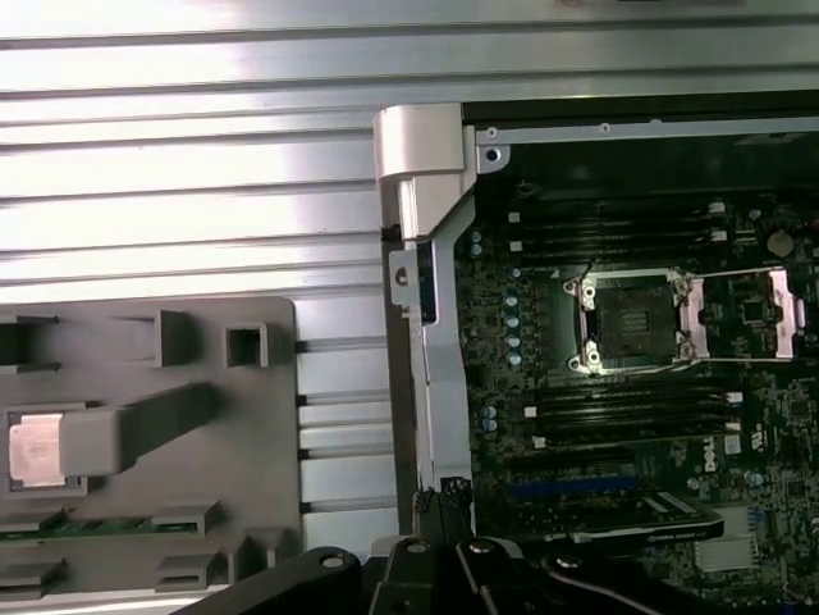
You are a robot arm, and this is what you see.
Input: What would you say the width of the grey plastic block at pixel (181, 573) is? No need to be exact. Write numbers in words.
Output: Twenty-three millimetres.
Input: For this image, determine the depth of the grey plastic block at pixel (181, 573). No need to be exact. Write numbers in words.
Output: Three hundred forty-three millimetres.
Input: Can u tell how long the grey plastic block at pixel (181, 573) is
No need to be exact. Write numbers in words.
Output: Forty millimetres.
